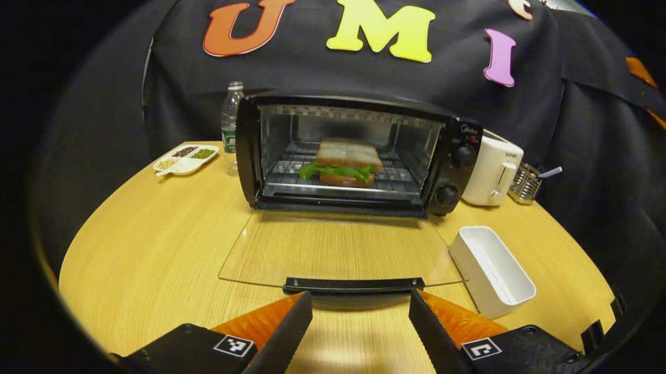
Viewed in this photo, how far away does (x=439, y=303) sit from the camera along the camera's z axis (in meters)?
0.107

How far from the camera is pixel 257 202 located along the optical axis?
0.978 ft

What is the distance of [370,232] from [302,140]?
0.920ft

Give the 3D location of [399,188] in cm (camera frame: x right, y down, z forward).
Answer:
(9.8, 0.2, 31.3)

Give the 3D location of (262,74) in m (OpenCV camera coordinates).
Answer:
(-0.223, -0.379, 0.550)

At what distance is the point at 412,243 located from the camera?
0.277 metres

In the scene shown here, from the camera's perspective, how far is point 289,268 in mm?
230

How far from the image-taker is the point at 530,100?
50.2 centimetres

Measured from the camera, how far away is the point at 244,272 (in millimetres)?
217

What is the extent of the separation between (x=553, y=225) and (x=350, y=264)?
1.680ft

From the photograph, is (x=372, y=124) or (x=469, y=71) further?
(x=469, y=71)

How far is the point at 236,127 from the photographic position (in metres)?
0.241

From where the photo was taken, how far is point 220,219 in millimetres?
295

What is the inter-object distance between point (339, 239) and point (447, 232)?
17.0 cm

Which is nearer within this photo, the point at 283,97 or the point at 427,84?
the point at 283,97

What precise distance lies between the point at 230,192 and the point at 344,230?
0.708ft

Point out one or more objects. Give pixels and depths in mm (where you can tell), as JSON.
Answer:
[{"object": "water bottle", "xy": [231, 119]}, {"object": "white toaster", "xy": [492, 171], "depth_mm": 322}, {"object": "divided snack plate", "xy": [185, 159], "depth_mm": 432}, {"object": "wooden table", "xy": [150, 253]}, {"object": "empty white rectangular dish", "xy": [492, 270]}, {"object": "black electric oven", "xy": [344, 105], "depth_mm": 240}]

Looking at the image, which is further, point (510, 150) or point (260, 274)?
point (510, 150)
